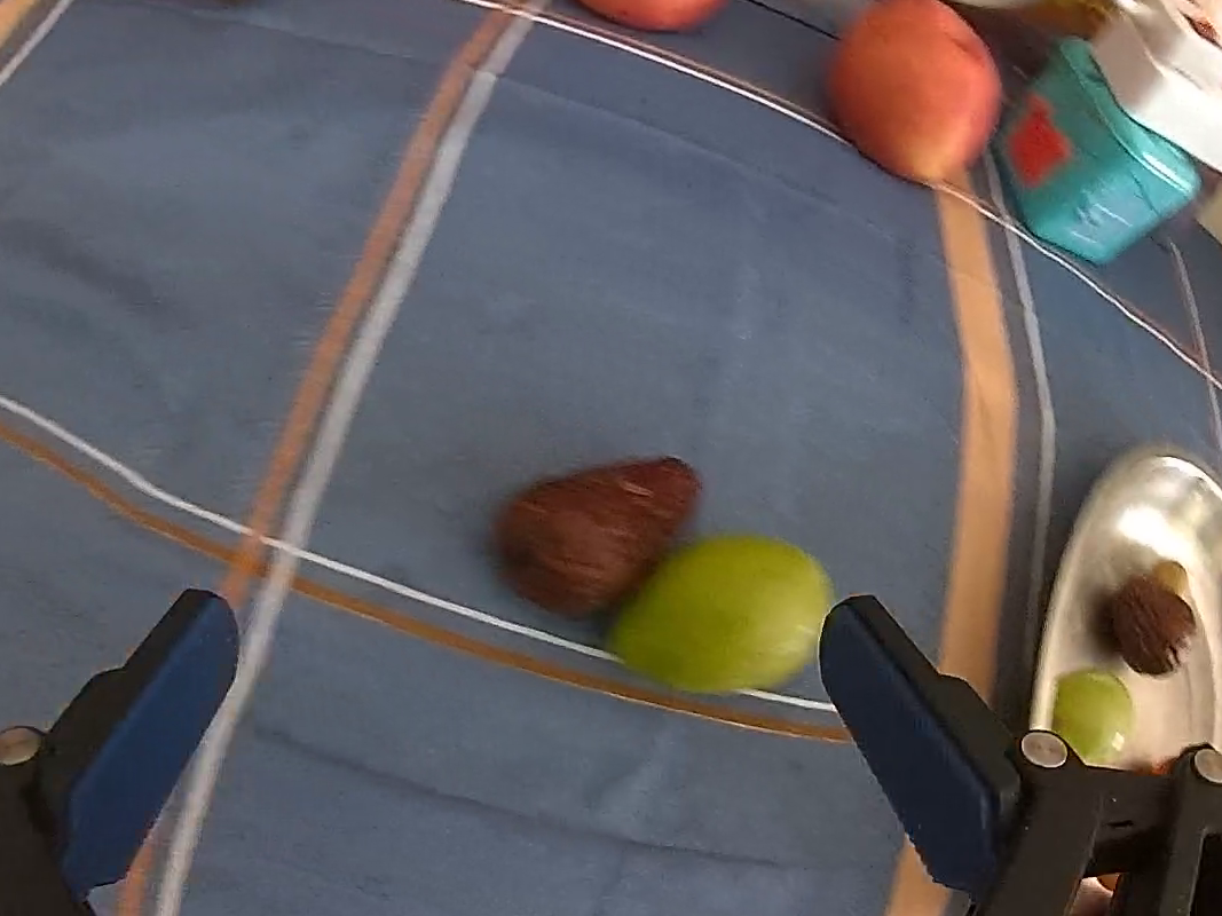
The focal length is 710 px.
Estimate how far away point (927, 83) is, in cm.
21.3
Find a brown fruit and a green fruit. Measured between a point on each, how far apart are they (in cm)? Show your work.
Brown fruit: pixel (594, 530), depth ~ 14.8 cm
Green fruit: pixel (724, 610), depth ~ 14.2 cm
Gap across the image ~ 3.3 cm
Depth gap = 14.8 - 14.2 = 0.6 cm
Total distance = sqrt(gap across the image**2 + depth gap**2) = sqrt(3.3**2 + 0.6**2) = 3.4 cm
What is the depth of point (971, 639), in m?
0.176
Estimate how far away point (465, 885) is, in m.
0.133
